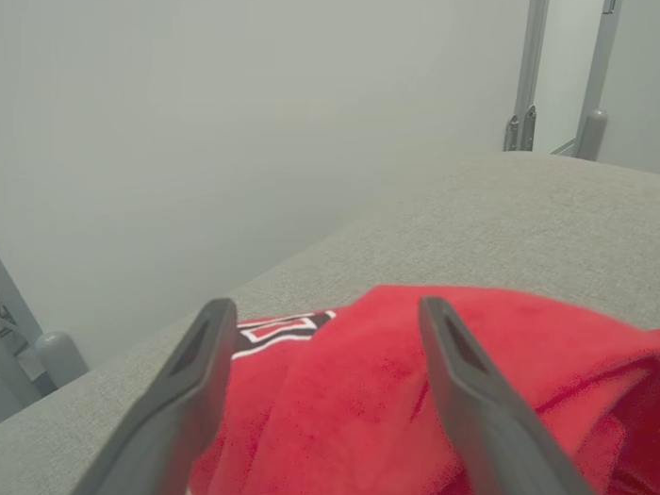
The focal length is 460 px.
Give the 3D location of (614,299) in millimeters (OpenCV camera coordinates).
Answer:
(184, 33, 299)

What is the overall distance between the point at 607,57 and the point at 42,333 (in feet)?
3.35

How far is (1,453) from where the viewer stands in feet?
0.85

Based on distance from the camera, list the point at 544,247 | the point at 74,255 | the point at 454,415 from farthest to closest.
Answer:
the point at 74,255 > the point at 544,247 > the point at 454,415

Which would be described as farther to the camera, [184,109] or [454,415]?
[184,109]

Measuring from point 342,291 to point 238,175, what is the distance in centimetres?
32.4

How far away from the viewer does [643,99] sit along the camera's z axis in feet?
2.80

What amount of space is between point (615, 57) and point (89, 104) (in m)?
0.89

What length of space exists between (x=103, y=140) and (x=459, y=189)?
0.37 m

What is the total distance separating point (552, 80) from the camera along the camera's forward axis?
0.98 m

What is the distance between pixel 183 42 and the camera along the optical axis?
1.643 feet

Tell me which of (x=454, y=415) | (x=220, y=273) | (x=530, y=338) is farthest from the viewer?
(x=220, y=273)

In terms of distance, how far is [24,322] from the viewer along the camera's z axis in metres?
0.50

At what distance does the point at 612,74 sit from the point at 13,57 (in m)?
0.95

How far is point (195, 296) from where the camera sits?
641 millimetres

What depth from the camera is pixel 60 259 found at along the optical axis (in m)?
0.50

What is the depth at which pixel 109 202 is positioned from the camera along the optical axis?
1.686 feet

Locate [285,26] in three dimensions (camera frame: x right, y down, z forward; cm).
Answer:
(-5.5, -27.3, 57.5)

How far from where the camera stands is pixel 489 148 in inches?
40.08

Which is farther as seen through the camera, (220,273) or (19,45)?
(220,273)

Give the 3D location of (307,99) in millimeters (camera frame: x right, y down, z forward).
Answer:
(-30, -204, 642)

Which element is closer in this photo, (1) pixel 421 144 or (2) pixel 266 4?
(2) pixel 266 4

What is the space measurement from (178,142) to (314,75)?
8.32 inches
